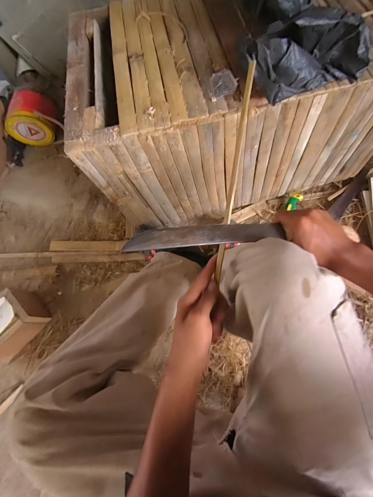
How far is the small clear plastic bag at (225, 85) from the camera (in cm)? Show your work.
Endpoints: (221, 70), (226, 96)
True size ≈ 5.2 cm
Apparent size = √((226 − 221)² + (96 − 70)²) = 26 px
Focal length ≈ 240 px
Distance = focal length × true size ÷ apparent size = 240 × 5.2 ÷ 26 = 48.0 cm
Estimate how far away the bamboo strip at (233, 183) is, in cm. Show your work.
Endpoints: (253, 59), (216, 281)
True size ≈ 33.6 cm
Apparent size = √((253 − 216)² + (281 − 59)²) = 225 px
Distance = focal length × true size ÷ apparent size = 240 × 33.6 ÷ 225 = 35.8 cm
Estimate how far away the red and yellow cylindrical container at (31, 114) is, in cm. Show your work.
Endpoints: (30, 89), (30, 146)
True size ≈ 22.0 cm
Apparent size = 146 − 89 = 57 px
Distance = focal length × true size ÷ apparent size = 240 × 22.0 ÷ 57 = 92.6 cm
